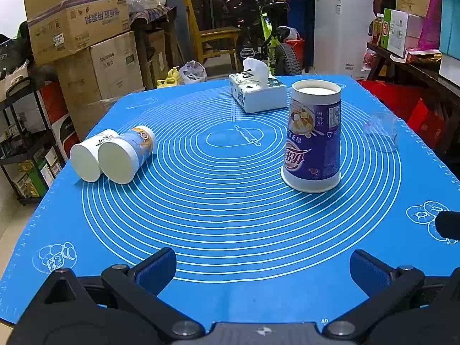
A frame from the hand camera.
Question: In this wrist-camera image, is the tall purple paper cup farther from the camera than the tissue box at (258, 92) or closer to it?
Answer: Closer

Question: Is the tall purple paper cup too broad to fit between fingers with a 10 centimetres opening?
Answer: No

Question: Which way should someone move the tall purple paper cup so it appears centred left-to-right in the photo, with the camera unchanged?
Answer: Left

